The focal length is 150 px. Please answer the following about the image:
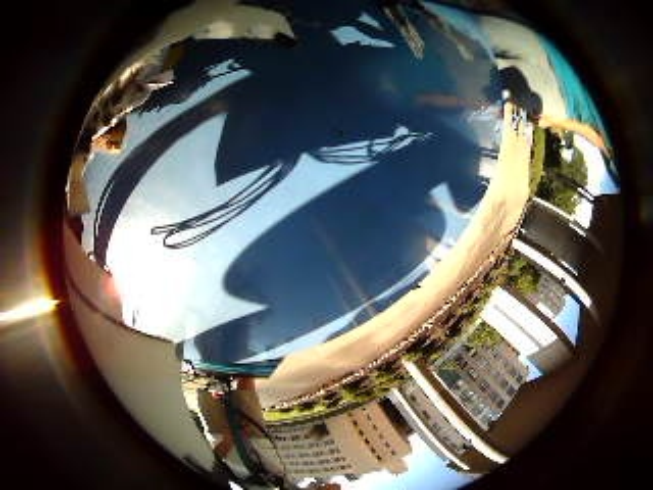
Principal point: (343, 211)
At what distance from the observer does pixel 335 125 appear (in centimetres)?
9.3

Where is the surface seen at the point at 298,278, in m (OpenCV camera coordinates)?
(-0.039, 0.048, 0.135)

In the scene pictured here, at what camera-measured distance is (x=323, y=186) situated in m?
0.109

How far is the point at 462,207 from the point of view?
212 millimetres

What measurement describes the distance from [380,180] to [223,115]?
0.405 feet

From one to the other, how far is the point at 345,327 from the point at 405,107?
0.286 meters

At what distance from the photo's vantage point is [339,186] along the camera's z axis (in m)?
0.114

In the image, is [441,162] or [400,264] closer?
[441,162]

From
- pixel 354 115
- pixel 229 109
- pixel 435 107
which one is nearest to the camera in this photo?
pixel 229 109

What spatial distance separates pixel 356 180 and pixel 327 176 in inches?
0.93

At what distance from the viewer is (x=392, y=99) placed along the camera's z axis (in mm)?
97

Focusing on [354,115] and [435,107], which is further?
[435,107]

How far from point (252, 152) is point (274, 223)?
51 millimetres

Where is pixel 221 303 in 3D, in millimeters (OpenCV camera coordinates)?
(-114, 72, 112)

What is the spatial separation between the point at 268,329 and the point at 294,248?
0.120 metres

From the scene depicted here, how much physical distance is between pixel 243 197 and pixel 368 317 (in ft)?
0.799

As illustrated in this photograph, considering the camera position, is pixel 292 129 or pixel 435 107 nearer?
pixel 292 129

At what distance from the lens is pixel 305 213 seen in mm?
112

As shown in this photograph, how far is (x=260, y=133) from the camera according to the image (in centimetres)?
7.7

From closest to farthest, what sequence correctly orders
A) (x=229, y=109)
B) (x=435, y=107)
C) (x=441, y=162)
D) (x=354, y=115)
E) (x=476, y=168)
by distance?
(x=229, y=109) → (x=354, y=115) → (x=435, y=107) → (x=441, y=162) → (x=476, y=168)

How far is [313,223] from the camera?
11.8 centimetres

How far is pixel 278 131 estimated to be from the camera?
8.1cm

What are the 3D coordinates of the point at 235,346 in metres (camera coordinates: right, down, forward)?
(-0.143, 0.161, 0.144)
